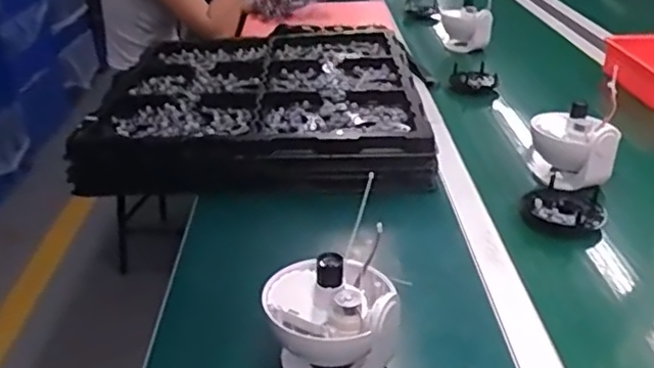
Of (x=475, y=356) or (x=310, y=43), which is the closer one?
(x=475, y=356)

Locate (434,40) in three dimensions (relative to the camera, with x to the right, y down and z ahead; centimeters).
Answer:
(33.4, -44.5, 196.3)

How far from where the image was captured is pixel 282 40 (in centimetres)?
128.5

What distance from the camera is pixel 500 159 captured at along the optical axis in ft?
4.041

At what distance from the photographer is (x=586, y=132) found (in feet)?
2.761

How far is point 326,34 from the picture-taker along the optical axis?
1.276m

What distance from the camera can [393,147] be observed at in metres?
0.867

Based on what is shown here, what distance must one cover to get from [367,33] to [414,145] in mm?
454

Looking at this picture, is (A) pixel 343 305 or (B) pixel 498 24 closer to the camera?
(A) pixel 343 305

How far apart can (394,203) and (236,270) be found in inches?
9.02

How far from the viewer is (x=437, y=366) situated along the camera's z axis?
1.913 ft

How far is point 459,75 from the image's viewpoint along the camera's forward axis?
125.1 centimetres

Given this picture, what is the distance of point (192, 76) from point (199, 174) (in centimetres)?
31.6

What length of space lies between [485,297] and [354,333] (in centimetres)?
22.1

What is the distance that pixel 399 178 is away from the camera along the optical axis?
85.7cm

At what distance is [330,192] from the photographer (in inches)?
33.35

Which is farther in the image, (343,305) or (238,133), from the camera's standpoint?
(238,133)

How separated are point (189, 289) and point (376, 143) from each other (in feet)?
1.096

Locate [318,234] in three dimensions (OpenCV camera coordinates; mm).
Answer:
(-11, 63, 787)

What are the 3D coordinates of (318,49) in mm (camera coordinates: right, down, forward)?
(-17, -260, 1227)

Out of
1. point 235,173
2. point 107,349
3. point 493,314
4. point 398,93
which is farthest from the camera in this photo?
point 107,349

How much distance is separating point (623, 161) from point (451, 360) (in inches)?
30.69

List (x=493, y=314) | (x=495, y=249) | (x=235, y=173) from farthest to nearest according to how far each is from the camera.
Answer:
(x=235, y=173), (x=495, y=249), (x=493, y=314)
